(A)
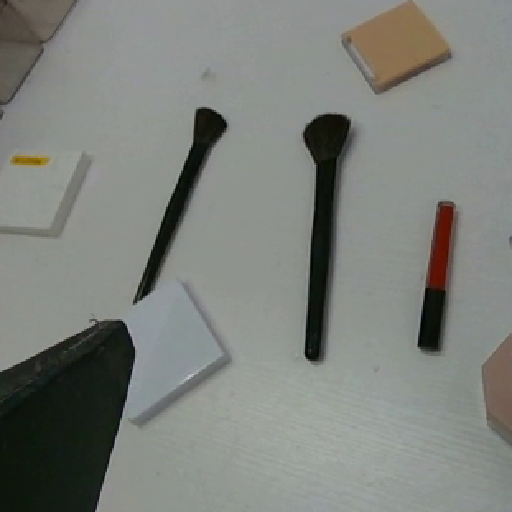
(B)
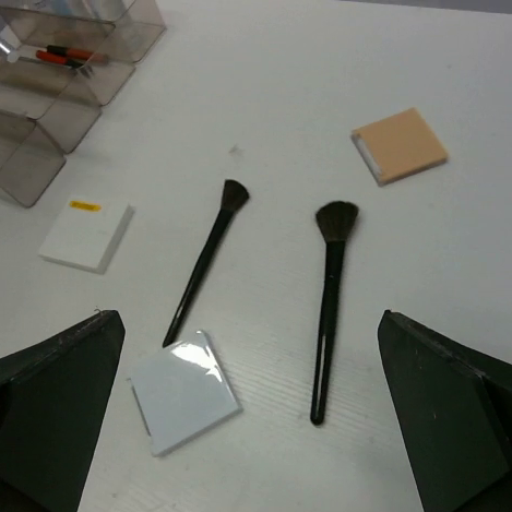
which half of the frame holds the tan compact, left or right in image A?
right
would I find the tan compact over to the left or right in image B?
right
